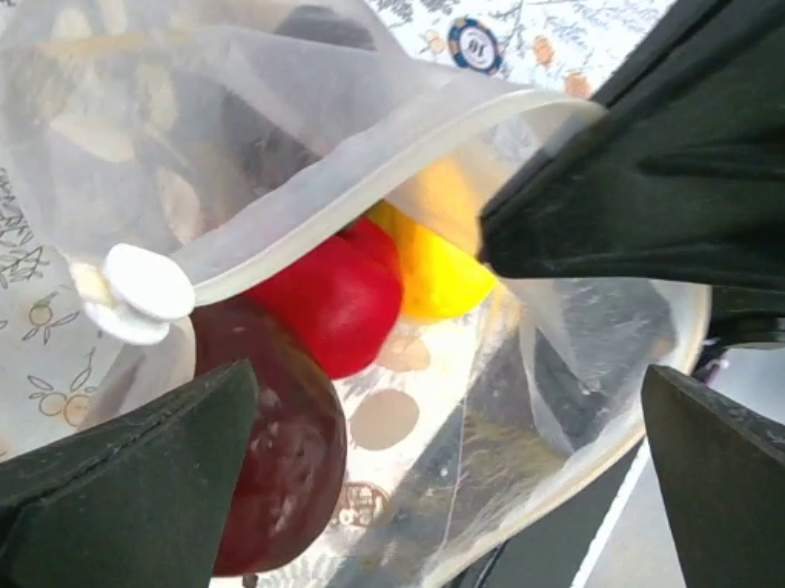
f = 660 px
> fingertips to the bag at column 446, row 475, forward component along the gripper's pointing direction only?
7.9 centimeters
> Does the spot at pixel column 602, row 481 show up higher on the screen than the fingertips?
no
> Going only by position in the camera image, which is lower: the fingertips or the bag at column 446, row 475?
the bag at column 446, row 475
